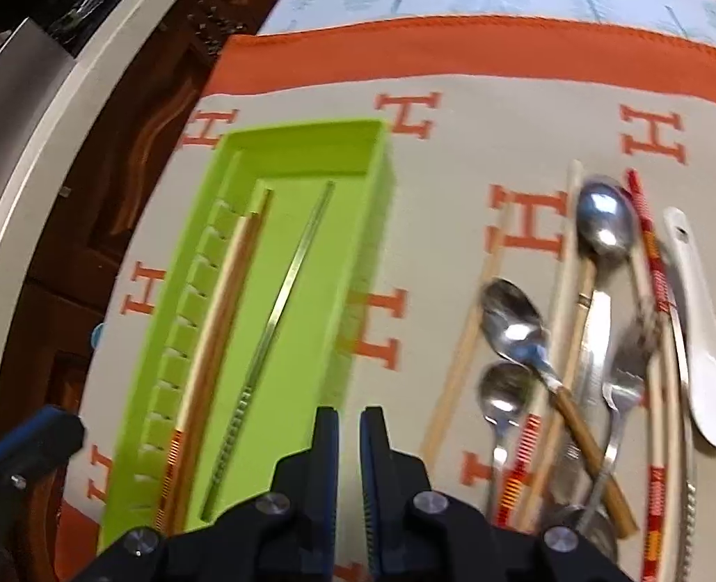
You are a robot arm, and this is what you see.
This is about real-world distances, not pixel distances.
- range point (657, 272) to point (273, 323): 22.2 centimeters.
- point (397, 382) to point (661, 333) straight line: 14.4 centimeters.
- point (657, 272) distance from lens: 18.7 centimeters.
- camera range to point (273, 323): 25.1 centimeters.
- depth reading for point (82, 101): 32.0 centimeters.
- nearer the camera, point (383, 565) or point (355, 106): Point (383, 565).
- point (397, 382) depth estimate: 21.8 centimeters.
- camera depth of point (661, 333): 17.8 centimeters.
